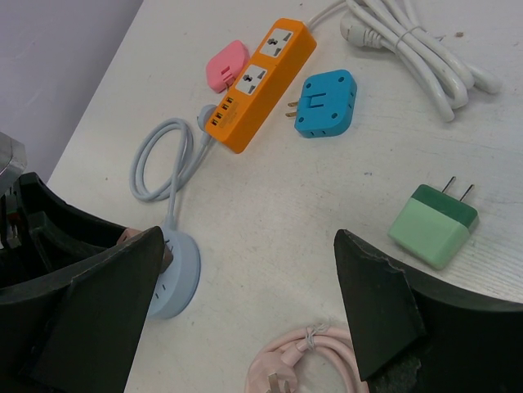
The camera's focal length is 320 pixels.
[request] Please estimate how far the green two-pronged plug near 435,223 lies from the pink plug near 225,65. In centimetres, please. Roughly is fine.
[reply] 33 centimeters
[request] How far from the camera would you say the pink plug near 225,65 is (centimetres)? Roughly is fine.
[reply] 43 centimeters.
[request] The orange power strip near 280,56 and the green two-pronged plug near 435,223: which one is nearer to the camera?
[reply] Closer: the green two-pronged plug
